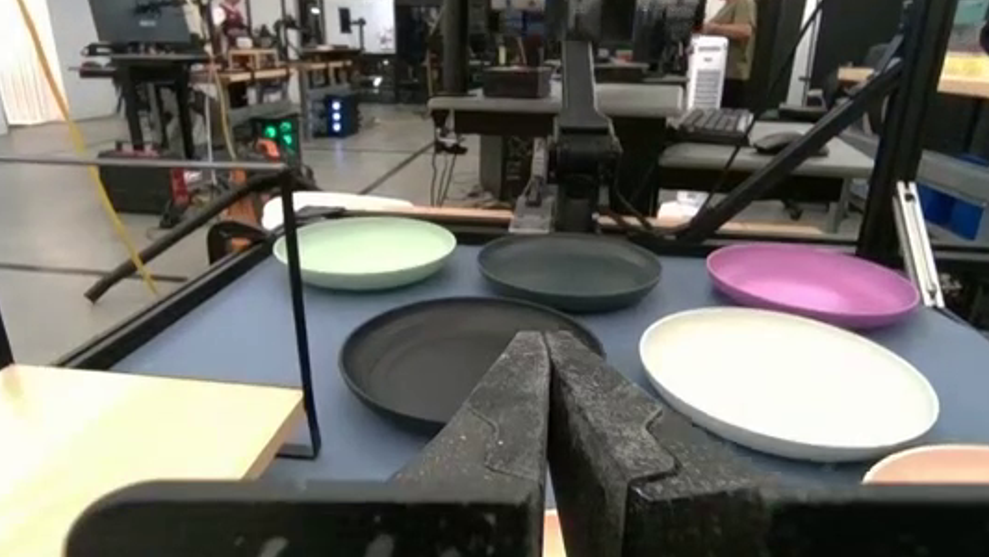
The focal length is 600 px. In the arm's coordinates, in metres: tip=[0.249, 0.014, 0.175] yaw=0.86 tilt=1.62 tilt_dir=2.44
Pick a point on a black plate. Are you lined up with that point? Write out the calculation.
Black plate: at (423, 349)
Where the gripper would land if lowered vertically: below the picture
Gap right in the picture ≈ -0.065 m
Gap up in the picture ≈ 0.345 m
Picture right, in the arm's axes = (cos(yaw), sin(yaw)) = (cos(0.86), sin(0.86)) = (0.652, 0.758)
Picture up, in the arm's axes = (-sin(yaw), cos(yaw)) = (-0.758, 0.652)
Move = gap right * picture right + gap up * picture up = -0.065 * (0.652, 0.758) + 0.345 * (-0.758, 0.652) = (-0.304, 0.176) m
Target = tip + move = (0.249, 0.014) + (-0.304, 0.176) = (-0.055, 0.190) m
Distance to move = sqrt((-0.304)^2 + 0.176^2) = 0.351 m
Lined up (within 0.02 m)? 0.351 >= 0.02, so no
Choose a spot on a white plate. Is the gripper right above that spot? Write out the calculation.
White plate: at (778, 379)
Where the gripper would land if lowered vertically: below the picture
Gap right in the picture ≈ 0.206 m
Gap up in the picture ≈ 0.309 m
Picture right, in the arm's axes = (cos(yaw), sin(yaw)) = (cos(0.86), sin(0.86)) = (0.652, 0.758)
Picture up, in the arm's axes = (-sin(yaw), cos(yaw)) = (-0.758, 0.652)
Move = gap right * picture right + gap up * picture up = 0.206 * (0.652, 0.758) + 0.309 * (-0.758, 0.652) = (-0.100, 0.358) m
Target = tip + move = (0.249, 0.014) + (-0.100, 0.358) = (0.149, 0.372) m
Distance to move = sqrt((-0.100)^2 + 0.358^2) = 0.372 m
Lined up (within 0.02 m)? 0.372 >= 0.02, so no
